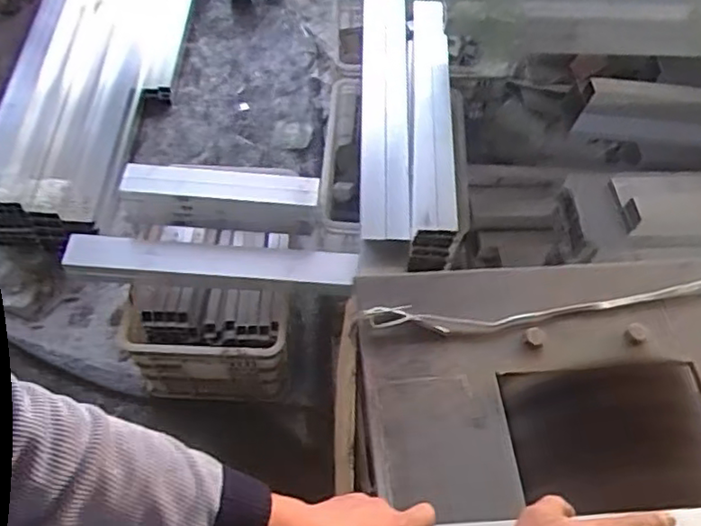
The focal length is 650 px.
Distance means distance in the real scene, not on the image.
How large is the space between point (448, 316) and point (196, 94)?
149.6cm

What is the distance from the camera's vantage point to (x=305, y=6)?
2.291 m

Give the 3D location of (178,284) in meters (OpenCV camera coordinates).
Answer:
(-0.365, 0.045, 1.372)

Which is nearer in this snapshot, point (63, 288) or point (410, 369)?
point (410, 369)

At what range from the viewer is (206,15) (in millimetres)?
2300

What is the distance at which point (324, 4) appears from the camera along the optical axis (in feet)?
7.335

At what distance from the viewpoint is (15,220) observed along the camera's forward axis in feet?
5.283

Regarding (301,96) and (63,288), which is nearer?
(63,288)

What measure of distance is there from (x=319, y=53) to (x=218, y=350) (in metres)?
1.182

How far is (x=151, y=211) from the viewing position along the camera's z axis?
143.7 centimetres

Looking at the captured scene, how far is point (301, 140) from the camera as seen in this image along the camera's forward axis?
1.918 meters

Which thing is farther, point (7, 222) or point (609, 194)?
point (7, 222)

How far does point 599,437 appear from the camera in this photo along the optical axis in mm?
674

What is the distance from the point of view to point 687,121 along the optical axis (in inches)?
60.27

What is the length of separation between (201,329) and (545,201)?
892 millimetres

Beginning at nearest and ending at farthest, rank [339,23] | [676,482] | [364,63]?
[676,482]
[364,63]
[339,23]

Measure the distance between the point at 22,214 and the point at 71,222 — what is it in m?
0.114

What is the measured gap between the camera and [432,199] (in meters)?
1.286

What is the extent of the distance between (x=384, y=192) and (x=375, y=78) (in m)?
0.521

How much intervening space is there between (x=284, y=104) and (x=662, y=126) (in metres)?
1.060

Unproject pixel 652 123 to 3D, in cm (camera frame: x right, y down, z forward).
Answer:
(72.8, -33.5, 155.5)

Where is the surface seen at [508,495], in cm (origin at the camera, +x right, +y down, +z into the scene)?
(17.4, 25.6, 71.0)

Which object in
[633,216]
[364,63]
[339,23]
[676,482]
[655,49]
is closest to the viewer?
[676,482]
